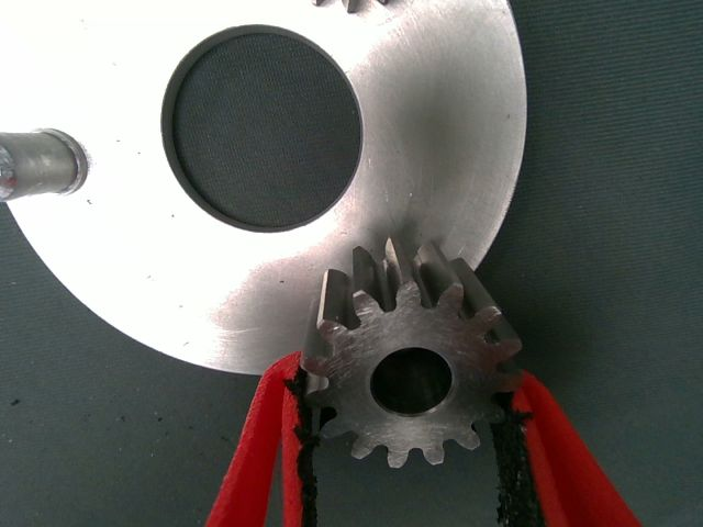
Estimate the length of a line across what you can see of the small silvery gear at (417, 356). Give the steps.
True span: about 3.9 cm
Opposite edges: (313, 328), (519, 385)
Span in the image = sqrt((519 - 313)^2 + (385 - 328)^2) = 214 px
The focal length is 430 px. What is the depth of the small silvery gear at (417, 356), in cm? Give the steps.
Distance from the camera = focal length * true span / span in the image = 430 * 3.9 / 214 = 7.8 cm
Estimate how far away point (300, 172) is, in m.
0.115
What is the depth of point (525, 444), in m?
0.073
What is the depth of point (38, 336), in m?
0.126
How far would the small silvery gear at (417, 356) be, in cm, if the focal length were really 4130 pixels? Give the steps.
Distance from the camera = focal length * true span / span in the image = 4130 * 3.9 / 214 = 75.3 cm
